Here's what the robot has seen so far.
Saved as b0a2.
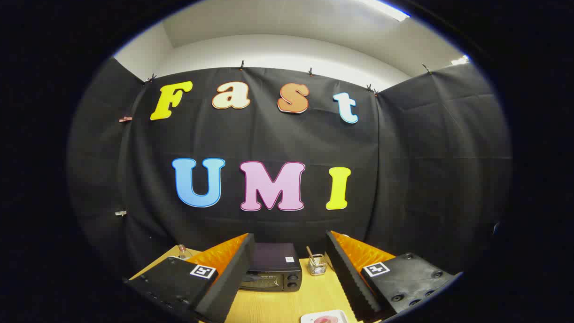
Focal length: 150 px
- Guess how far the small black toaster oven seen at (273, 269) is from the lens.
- 393 millimeters.
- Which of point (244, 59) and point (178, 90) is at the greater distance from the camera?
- Point (244, 59).
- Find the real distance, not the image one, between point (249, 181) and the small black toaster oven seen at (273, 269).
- 534 millimeters.
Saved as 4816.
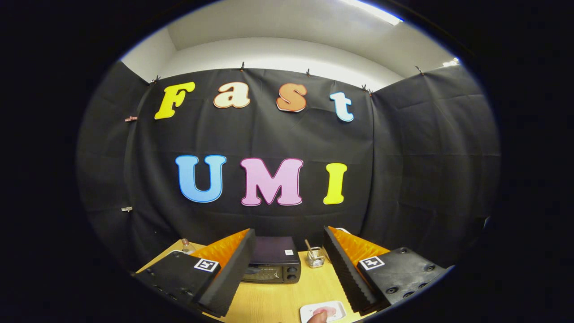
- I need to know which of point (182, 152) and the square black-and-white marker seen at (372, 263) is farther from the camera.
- Point (182, 152).
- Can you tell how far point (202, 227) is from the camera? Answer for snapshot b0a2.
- 731 millimeters.
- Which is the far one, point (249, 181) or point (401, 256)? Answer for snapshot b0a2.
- Point (249, 181).
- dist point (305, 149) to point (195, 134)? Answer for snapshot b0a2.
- 668 millimeters.
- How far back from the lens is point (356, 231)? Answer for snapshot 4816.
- 973 millimeters.
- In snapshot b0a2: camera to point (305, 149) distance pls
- 900 millimeters.
